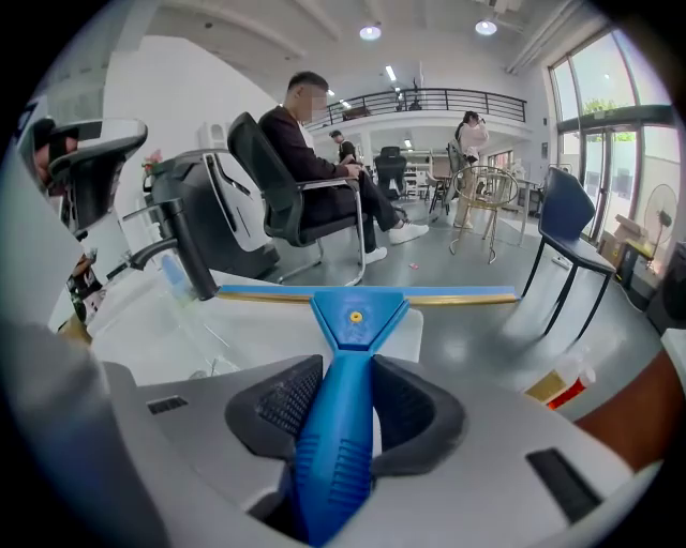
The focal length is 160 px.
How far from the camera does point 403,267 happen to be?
1261mm

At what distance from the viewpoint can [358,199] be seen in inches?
33.67

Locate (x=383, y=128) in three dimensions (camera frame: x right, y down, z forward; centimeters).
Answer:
(119.2, -466.5, 407.4)

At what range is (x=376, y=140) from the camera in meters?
4.700

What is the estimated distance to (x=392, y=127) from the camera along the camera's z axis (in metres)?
3.985

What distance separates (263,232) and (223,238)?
377 mm

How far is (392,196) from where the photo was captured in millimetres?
2646

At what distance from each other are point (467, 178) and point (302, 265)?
2.218m

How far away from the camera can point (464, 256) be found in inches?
50.81

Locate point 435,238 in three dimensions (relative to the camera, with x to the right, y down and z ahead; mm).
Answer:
(1044, -432, 1727)

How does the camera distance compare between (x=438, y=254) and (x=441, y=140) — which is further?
(x=441, y=140)

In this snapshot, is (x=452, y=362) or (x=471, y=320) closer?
(x=452, y=362)

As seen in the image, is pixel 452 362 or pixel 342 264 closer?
pixel 452 362

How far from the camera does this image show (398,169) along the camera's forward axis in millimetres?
2252

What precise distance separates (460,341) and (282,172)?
1140 millimetres

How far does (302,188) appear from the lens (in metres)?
0.622

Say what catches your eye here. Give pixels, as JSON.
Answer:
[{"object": "squeegee", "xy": [358, 316]}]

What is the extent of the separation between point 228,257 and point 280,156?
0.869 metres
